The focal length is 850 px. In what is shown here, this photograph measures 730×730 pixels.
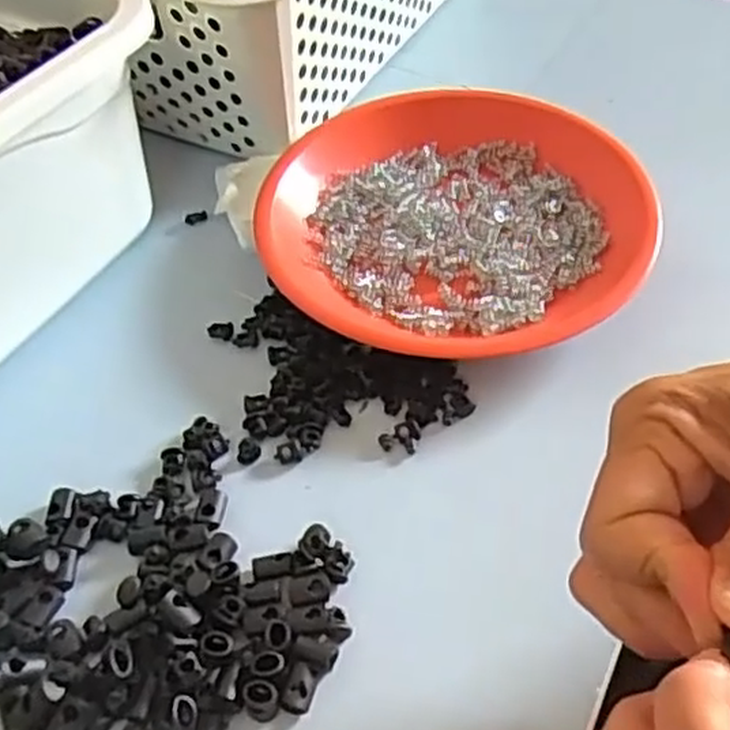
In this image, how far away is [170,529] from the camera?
0.336 metres

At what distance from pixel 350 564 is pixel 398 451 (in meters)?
0.055

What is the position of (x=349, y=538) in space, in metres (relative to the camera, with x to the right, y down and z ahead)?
(-0.006, 0.066, 0.334)

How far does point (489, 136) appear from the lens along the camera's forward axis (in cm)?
47.5

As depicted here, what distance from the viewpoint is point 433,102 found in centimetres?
47.9

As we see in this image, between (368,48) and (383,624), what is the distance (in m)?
0.346

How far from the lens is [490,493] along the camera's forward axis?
349 millimetres

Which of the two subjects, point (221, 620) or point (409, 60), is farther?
point (409, 60)

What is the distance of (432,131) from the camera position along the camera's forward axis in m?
0.477

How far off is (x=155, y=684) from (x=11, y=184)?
0.725 ft

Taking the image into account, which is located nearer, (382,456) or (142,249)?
(382,456)

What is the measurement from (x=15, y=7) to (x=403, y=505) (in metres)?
0.316

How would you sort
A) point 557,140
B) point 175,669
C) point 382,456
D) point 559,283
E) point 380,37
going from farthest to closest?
point 380,37
point 557,140
point 559,283
point 382,456
point 175,669

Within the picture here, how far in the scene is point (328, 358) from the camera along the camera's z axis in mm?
388

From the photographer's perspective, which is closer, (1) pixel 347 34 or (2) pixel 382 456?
(2) pixel 382 456

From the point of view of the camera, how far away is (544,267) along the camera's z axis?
1.367ft

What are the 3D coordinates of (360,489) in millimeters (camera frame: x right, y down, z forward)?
(-2, 50, 350)

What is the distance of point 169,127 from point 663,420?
0.359m

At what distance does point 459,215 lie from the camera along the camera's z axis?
441 millimetres

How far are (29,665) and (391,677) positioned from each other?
124 mm

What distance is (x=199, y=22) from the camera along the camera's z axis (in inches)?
16.29

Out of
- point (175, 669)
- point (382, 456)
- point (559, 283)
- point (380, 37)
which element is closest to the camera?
point (175, 669)

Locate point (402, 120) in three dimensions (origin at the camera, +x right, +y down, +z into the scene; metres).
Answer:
(0.022, -0.139, 0.477)
